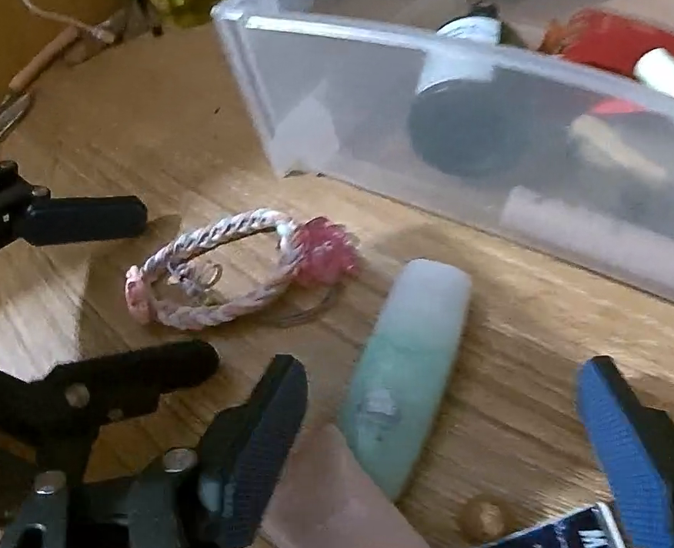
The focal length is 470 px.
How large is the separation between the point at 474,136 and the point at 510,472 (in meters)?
0.09

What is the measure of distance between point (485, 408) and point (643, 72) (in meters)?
0.13

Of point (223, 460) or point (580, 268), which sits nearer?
point (223, 460)

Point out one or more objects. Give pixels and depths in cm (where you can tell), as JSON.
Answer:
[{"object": "braided bracelet", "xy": [218, 266]}, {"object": "clear bin", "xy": [602, 197]}, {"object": "teal tube", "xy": [406, 374], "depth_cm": 12.5}]

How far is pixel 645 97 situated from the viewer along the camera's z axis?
0.08 metres

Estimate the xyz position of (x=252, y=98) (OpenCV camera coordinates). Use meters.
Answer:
(-0.032, -0.061, 0.160)

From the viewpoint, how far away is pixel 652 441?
6.9 centimetres

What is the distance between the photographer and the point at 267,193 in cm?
19.2

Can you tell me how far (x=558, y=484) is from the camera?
0.358 ft

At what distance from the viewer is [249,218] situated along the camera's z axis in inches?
7.00

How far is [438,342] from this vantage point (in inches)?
5.06

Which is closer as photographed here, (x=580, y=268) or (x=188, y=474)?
(x=188, y=474)

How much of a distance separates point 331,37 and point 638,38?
14.1cm

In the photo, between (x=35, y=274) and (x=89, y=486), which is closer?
(x=89, y=486)

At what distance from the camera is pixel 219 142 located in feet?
0.72

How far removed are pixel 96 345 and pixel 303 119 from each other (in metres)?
0.12

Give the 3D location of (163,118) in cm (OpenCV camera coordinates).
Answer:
(-10.1, -8.4, 24.6)

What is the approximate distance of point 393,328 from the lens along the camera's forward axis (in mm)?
134
